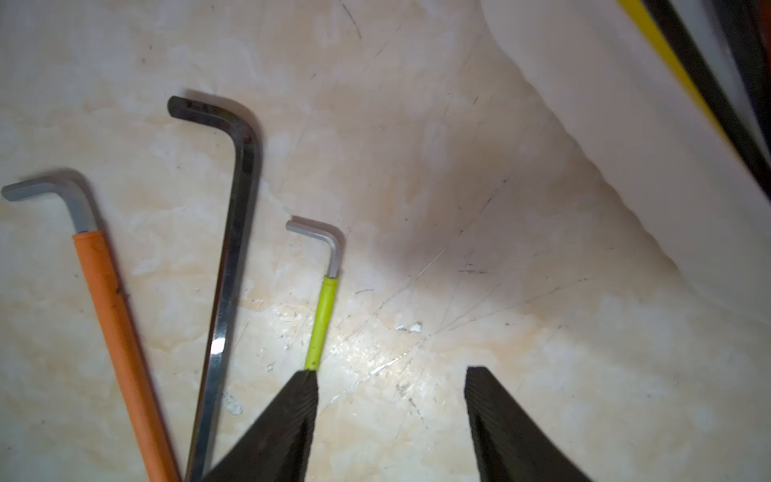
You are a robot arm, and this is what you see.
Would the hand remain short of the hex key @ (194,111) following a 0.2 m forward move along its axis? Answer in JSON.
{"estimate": false}

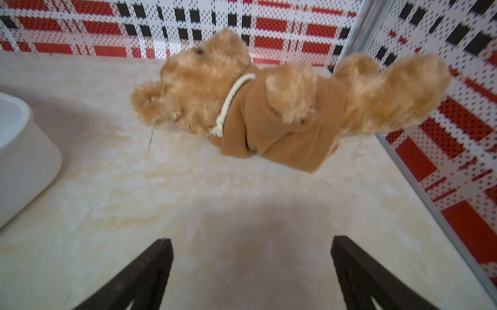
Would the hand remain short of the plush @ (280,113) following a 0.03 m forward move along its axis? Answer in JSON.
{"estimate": true}

